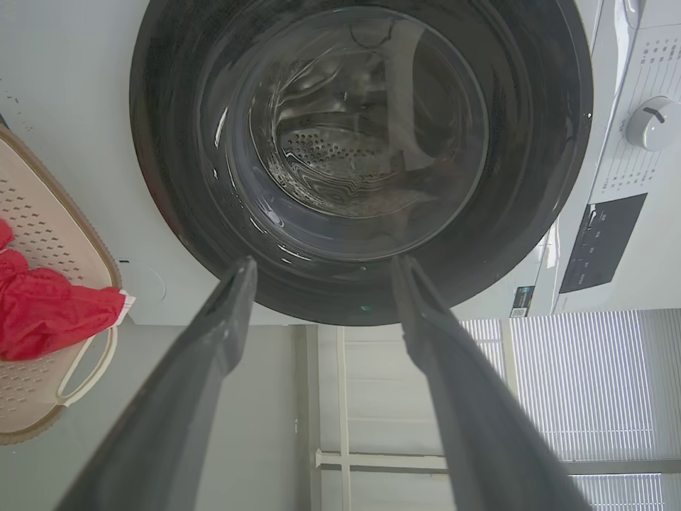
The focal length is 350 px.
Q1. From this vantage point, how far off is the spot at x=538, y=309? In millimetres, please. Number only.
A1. 558

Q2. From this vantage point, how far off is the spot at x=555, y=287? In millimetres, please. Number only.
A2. 531

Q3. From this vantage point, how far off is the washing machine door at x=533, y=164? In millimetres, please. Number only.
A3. 377

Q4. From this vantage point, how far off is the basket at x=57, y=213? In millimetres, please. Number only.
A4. 405

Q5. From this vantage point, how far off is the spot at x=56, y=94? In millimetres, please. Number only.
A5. 401

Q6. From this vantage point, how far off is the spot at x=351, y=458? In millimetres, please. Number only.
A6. 1769

